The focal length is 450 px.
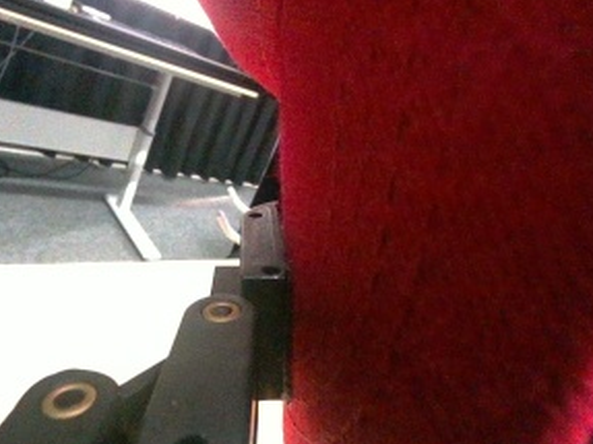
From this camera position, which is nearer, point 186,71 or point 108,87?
point 186,71

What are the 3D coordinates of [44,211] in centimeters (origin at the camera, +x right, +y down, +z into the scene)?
(-93.2, -3.8, 157.3)

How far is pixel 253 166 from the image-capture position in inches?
102.22

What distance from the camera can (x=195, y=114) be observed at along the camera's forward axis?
2182 mm

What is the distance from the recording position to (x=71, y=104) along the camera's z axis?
5.523ft

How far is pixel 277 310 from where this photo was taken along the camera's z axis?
0.09m

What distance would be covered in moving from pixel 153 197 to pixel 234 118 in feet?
1.96

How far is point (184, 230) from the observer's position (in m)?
1.93

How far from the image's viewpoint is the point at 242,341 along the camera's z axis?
67 millimetres

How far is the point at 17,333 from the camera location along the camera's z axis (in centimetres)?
35.8

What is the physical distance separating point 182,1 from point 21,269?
4.705 ft

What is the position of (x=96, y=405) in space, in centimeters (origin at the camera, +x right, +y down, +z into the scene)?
(-2.6, 2.4, 5.5)

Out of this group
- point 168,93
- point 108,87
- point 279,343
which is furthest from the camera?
point 168,93

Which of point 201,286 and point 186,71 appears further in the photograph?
point 186,71

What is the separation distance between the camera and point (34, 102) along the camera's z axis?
1592 mm

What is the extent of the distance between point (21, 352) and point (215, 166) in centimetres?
215.7

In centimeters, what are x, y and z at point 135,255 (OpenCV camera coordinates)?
(-59.2, 12.1, 159.4)

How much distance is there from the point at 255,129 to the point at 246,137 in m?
0.06

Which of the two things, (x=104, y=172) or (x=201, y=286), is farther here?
(x=104, y=172)

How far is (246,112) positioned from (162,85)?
30.55 inches

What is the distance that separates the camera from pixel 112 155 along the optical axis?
169.0 centimetres

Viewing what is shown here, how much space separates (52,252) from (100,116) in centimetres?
66.5

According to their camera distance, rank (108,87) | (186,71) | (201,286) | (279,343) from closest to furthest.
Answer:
(279,343) → (201,286) → (186,71) → (108,87)
